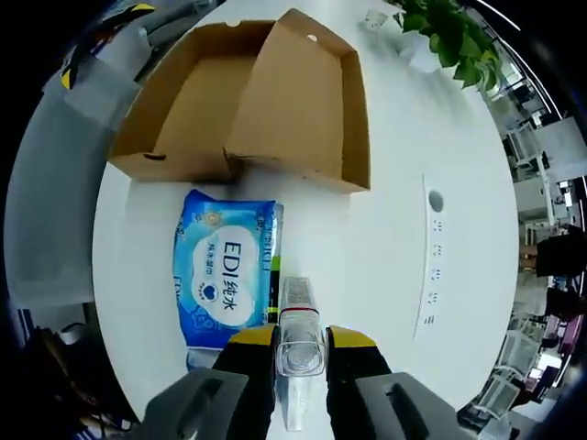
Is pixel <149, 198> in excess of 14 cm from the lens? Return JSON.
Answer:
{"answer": true}
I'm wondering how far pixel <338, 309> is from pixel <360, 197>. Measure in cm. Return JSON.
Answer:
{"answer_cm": 15.6}
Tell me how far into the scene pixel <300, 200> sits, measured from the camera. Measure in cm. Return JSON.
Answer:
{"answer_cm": 24.2}
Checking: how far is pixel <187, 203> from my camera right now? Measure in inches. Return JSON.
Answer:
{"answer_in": 6.9}
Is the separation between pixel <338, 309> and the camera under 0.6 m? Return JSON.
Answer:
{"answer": true}
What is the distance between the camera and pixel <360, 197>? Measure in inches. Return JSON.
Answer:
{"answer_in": 10.1}
